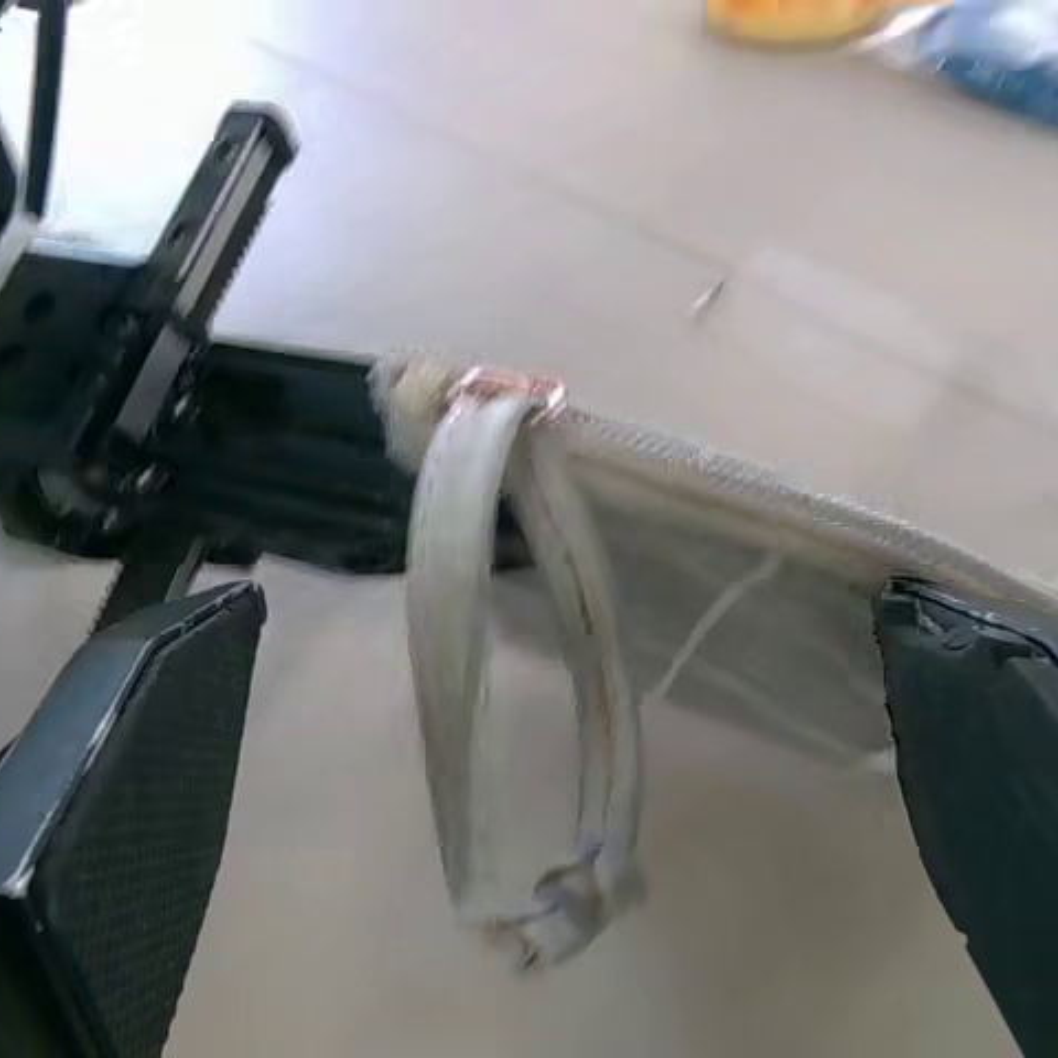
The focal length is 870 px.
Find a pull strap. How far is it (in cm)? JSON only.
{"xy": [492, 446], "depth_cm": 10.2}
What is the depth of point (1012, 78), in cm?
42.4
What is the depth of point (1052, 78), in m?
0.419
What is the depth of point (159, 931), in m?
0.070
